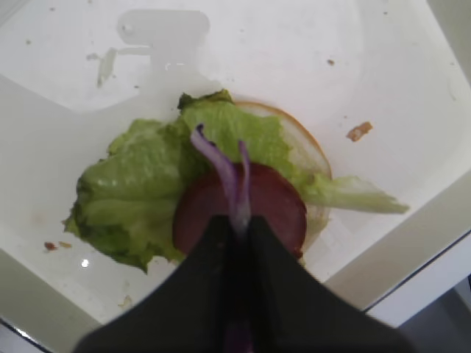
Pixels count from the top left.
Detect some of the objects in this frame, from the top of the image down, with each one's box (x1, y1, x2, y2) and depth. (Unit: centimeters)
- white tray: [0, 0, 471, 352], 17.9 cm
- green lettuce leaf: [64, 90, 407, 271], 14.3 cm
- bread bun slice: [235, 101, 332, 252], 16.4 cm
- brown food crumb: [347, 122, 373, 142], 18.6 cm
- red meat slice: [173, 163, 307, 257], 15.0 cm

